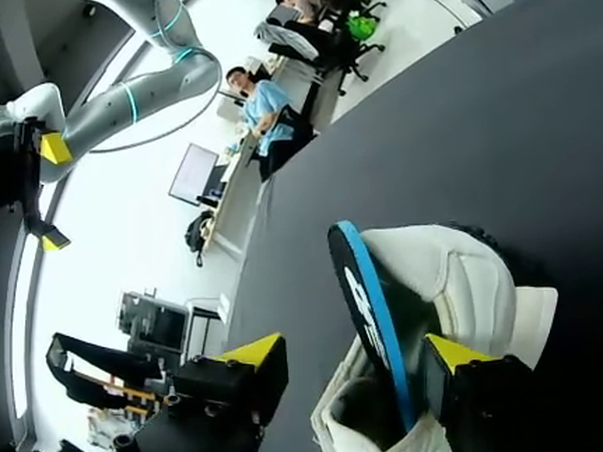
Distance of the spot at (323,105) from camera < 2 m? no
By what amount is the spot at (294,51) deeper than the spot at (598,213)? 2.284 m
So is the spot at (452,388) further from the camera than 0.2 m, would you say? no
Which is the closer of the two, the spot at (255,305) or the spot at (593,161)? the spot at (593,161)
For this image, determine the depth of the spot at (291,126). 2.152 m
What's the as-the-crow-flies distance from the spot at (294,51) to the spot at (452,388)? 2.855 m
